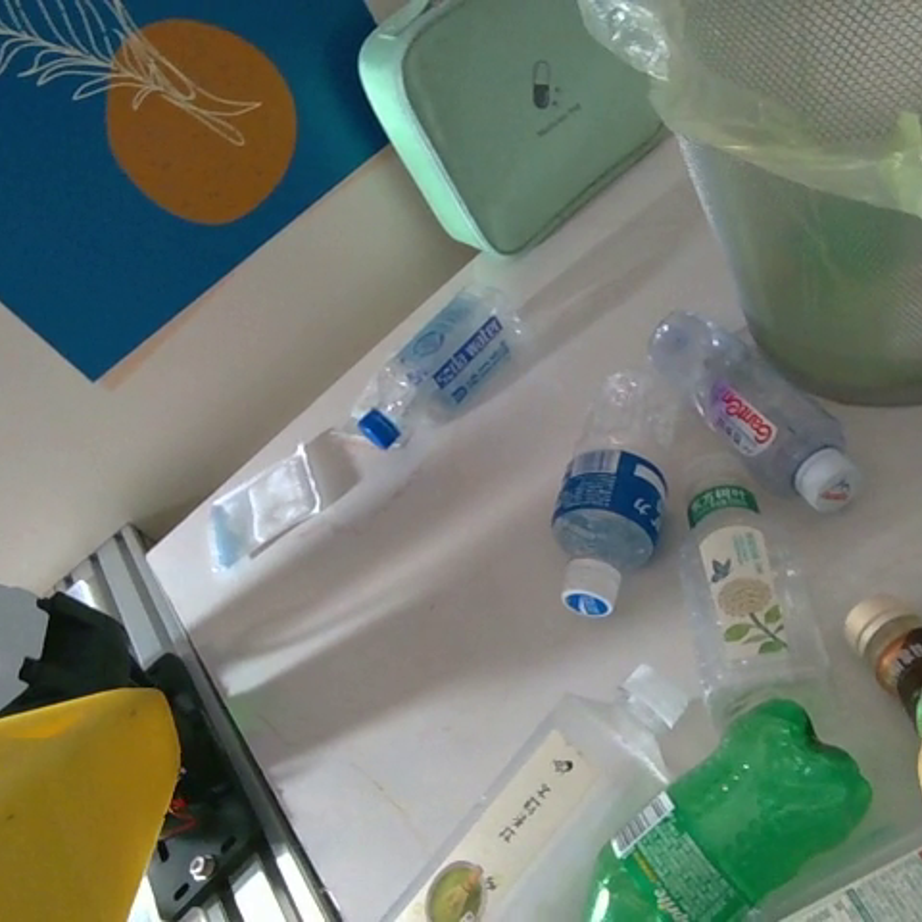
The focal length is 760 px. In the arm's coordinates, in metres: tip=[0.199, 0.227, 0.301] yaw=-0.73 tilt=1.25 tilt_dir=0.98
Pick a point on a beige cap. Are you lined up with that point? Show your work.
Beige cap: at (873, 613)
Spot straight below the gripper: below the picture
Error right in the picture ≈ 0.058 m
Error up in the picture ≈ 0.151 m
Picture right, in the arm's axes = (cos(yaw), sin(yaw)) = (cos(-0.73), sin(-0.73)) = (0.745, -0.667)
Picture up, in the arm's axes = (-sin(yaw), cos(yaw)) = (0.667, 0.745)
Move = error right × picture right + error up × picture up = 0.058 × (0.745, -0.667) + 0.151 × (0.667, 0.745) = (0.144, 0.074) m
Goal = tip + move = (0.199, 0.227) + (0.144, 0.074) = (0.343, 0.301) m
Length of the move = √(0.144² + 0.074²) = 0.162 m
Lined up (within 0.02 m)? 0.162 ≥ 0.02, so no
